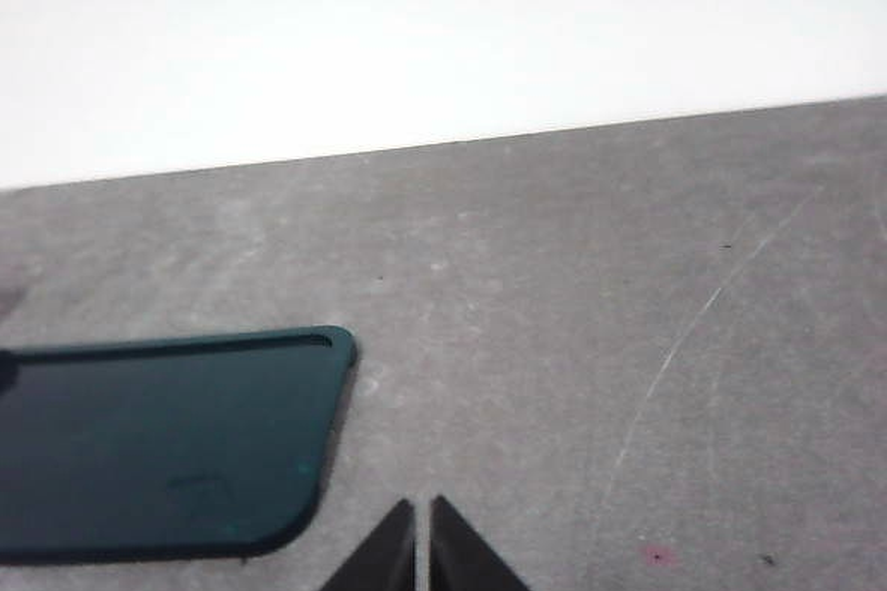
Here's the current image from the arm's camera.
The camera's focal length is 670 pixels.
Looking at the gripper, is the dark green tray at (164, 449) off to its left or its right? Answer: The lateral correction needed for the dark green tray at (164, 449) is to the left.
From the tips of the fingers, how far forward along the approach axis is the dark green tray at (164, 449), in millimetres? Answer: Looking down the gripper's axis, the fingertips are behind the dark green tray at (164, 449) by 189 mm.
